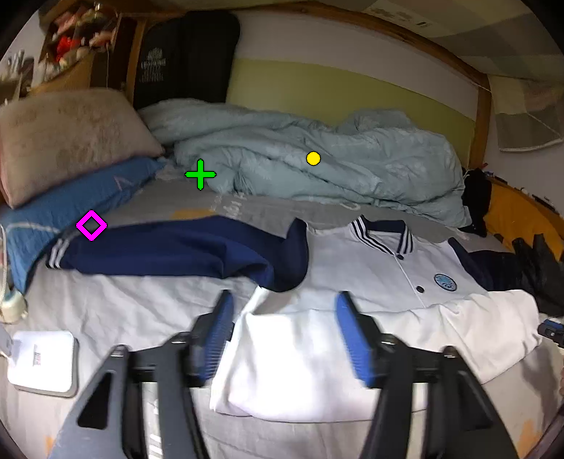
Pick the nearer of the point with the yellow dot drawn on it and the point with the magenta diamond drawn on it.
The point with the magenta diamond drawn on it, by the look of it.
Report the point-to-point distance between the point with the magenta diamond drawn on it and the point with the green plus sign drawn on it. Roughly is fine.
They're about 36 centimetres apart.
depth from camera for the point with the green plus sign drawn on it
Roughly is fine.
I'd estimate 65 centimetres.
